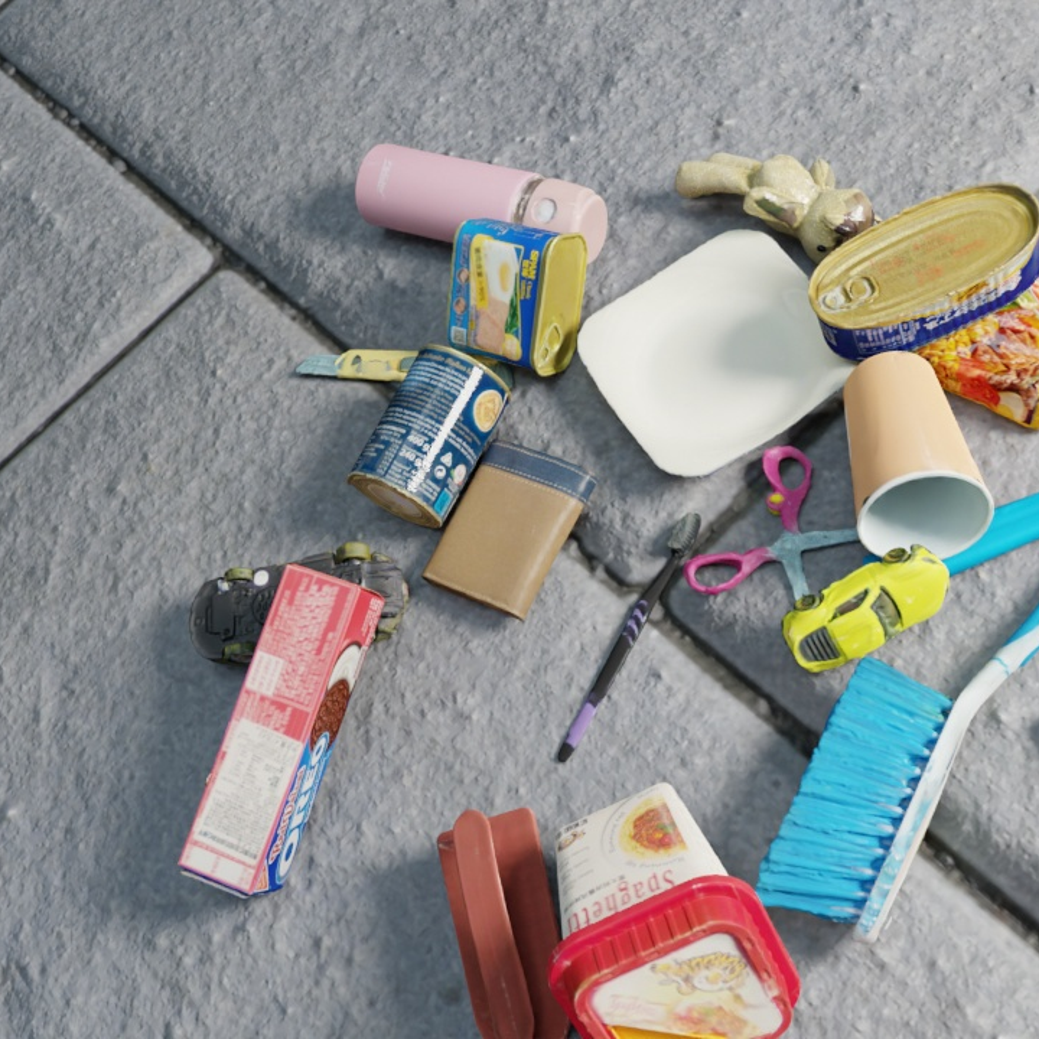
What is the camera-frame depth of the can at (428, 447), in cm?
93.8
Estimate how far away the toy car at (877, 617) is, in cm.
79.5
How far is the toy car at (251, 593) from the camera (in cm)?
92.9
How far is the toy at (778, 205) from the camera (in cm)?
95.3
